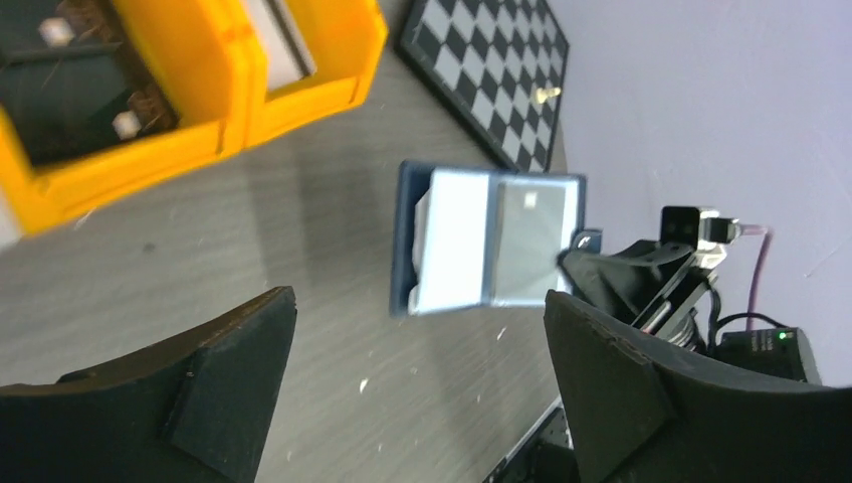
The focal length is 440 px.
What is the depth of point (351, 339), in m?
0.377
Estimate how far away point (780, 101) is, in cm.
57.4
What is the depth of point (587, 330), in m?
0.110
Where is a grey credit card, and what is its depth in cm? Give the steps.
Location: (530, 203)
Opposite edges: (524, 304), (532, 184)
Span in pixels = sqrt((532 - 524)^2 + (304 - 184)^2) = 120 px
Actual span ≈ 8.9 cm
Depth = focal length * actual span / span in pixels = 440 * 8.9 / 120 = 32.6 cm
